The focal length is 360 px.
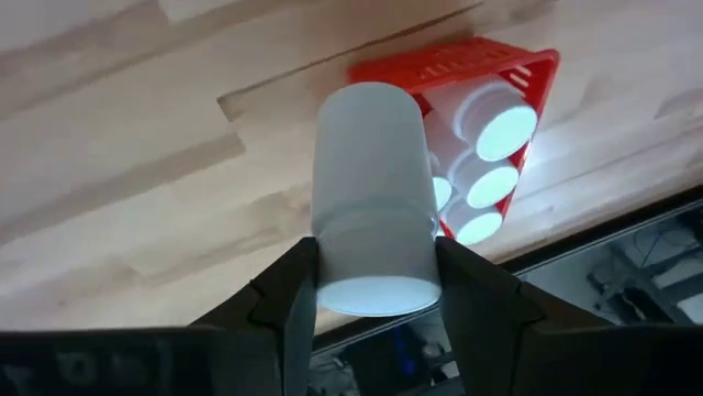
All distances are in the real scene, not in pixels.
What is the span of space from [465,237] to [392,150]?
16.0 cm

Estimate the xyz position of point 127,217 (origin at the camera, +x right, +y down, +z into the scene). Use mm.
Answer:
(-153, 15, 243)

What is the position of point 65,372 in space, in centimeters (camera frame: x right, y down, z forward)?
(-2.8, 1.7, 3.5)

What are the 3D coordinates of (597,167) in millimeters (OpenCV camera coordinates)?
(264, -29, 379)

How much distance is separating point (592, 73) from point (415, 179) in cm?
25.6

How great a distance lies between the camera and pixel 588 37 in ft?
0.82

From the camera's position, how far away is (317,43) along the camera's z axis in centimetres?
19.7

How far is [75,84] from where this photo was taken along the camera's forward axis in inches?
6.88

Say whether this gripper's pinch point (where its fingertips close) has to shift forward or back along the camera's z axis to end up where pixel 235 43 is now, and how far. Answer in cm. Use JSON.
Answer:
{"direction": "forward", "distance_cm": 7.5}

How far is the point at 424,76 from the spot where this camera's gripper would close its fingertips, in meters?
0.12

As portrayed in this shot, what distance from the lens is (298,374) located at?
8.0 centimetres

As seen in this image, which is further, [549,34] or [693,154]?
[693,154]

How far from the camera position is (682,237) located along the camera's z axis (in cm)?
273.4

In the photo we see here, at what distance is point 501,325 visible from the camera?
0.07 meters

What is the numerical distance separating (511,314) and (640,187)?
1.676 feet

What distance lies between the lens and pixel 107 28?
0.16 meters

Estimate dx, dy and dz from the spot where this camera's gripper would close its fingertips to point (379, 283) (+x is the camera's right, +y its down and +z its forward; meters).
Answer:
(-0.003, 0.004, -0.018)

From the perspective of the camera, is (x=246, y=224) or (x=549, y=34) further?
(x=246, y=224)

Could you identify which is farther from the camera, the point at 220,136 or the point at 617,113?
the point at 617,113

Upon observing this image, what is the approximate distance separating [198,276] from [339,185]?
10.04 inches

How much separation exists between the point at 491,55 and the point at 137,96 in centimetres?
19.1

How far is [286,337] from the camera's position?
0.07 m

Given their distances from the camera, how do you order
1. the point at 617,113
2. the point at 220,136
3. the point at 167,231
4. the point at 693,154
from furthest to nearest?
1. the point at 693,154
2. the point at 617,113
3. the point at 167,231
4. the point at 220,136

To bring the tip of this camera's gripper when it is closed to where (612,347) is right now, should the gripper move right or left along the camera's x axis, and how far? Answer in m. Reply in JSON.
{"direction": "right", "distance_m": 0.021}

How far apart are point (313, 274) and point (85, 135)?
0.18 m

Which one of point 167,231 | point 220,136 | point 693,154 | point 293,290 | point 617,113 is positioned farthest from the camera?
point 693,154

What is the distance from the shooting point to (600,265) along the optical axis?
2967 mm
